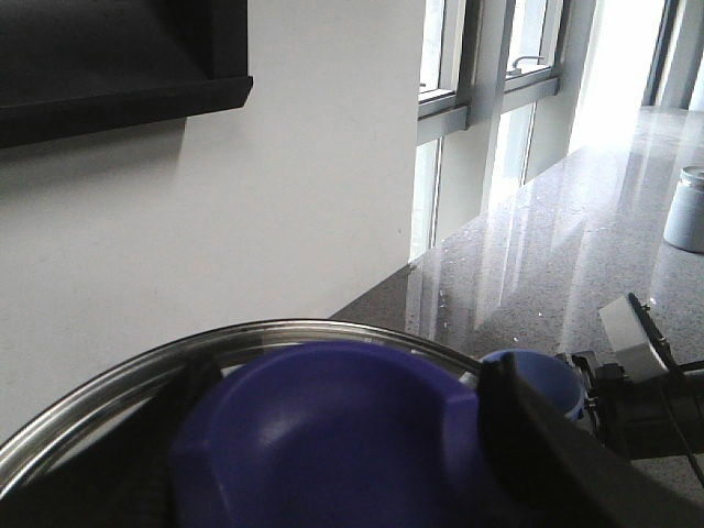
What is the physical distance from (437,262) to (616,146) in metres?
0.939

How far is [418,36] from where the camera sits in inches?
26.95

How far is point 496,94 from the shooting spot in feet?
5.189

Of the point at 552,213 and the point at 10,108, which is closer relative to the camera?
the point at 10,108

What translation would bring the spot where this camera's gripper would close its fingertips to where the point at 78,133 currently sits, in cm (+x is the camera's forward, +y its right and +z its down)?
(19.6, -15.6, -9.5)

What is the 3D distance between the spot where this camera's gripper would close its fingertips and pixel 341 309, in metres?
0.600

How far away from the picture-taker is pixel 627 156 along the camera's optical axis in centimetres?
141.6

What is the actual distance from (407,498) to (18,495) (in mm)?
61

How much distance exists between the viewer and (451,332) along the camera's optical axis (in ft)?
2.227

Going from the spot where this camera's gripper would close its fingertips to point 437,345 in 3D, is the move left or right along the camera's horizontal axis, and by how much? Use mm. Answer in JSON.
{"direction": "right", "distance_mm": 29}

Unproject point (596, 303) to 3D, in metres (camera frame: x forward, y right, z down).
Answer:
(0.750, 0.335, 0.084)

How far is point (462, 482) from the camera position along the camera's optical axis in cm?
9.7

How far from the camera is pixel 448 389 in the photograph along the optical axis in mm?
106

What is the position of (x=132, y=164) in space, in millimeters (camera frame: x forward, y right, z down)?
(409, -165, -58)

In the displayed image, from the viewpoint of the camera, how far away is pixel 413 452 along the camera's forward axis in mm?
102

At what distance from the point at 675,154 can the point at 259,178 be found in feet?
4.373

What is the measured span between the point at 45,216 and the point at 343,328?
271 millimetres

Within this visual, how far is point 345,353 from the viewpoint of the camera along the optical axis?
0.112 meters

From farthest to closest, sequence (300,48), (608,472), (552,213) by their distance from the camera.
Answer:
(552,213)
(300,48)
(608,472)

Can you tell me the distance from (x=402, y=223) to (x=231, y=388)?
69.6cm

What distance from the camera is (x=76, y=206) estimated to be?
38.2cm

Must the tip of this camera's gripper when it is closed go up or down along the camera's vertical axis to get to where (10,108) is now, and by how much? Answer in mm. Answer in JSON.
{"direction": "up", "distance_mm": 100}

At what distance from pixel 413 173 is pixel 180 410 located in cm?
70.6

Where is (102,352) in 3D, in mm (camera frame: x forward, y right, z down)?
(432, -197, 87)

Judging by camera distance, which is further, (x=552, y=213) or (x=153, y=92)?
(x=552, y=213)

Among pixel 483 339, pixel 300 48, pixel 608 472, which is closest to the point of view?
pixel 608 472
